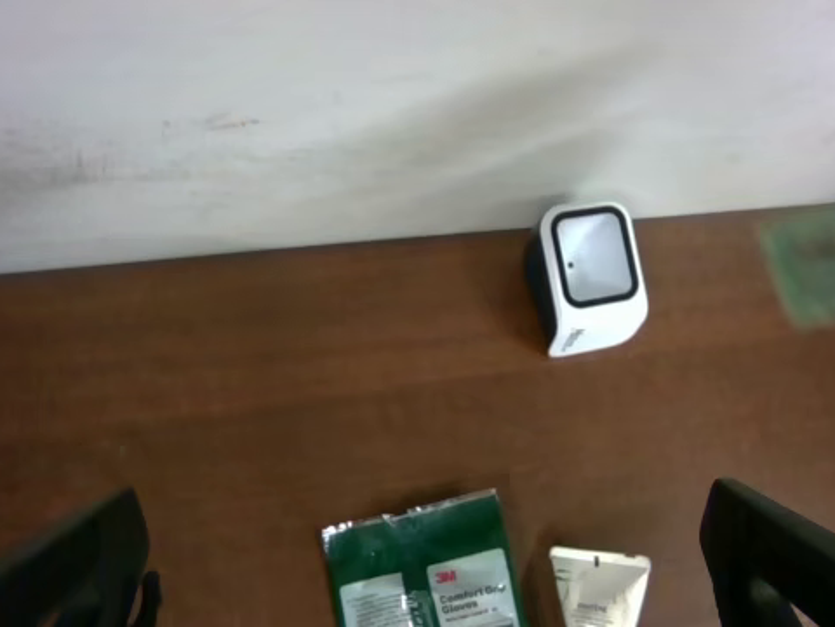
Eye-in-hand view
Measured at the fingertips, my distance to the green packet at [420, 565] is 14.8 in.
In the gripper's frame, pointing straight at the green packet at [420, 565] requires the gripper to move down.
